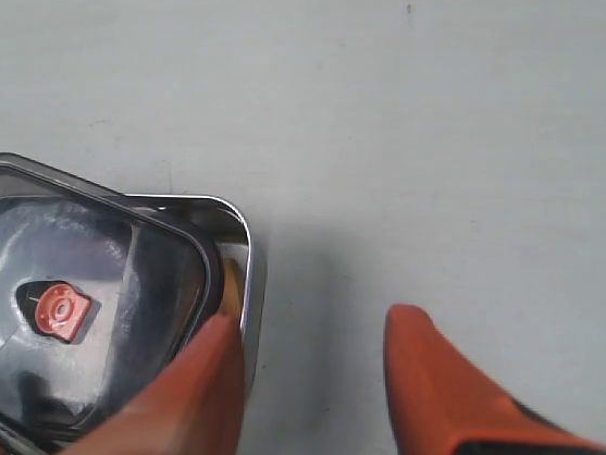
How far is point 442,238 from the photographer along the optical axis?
1.176ft

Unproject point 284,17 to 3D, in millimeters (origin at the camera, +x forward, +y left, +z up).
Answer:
(448, 16, 177)

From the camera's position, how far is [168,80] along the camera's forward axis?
0.459 m

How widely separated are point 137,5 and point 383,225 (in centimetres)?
31.7

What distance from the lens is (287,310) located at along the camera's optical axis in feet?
1.216

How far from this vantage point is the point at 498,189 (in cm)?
35.9

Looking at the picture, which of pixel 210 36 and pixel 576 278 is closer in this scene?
pixel 576 278

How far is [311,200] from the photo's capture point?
1.282 feet

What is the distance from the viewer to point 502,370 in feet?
1.073

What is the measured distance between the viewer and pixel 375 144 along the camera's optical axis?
1.284 feet

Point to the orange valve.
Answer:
(59,309)

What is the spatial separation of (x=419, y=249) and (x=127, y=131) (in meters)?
0.262

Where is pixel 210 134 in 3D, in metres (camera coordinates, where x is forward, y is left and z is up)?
(0.431, 0.074, 0.075)

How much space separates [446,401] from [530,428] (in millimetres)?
12

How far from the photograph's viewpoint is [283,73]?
0.431 meters

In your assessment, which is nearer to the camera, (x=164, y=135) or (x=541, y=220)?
(x=541, y=220)

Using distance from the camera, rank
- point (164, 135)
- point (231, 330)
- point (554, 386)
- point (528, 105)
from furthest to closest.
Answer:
point (164, 135)
point (528, 105)
point (554, 386)
point (231, 330)

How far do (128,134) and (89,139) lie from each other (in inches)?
1.45
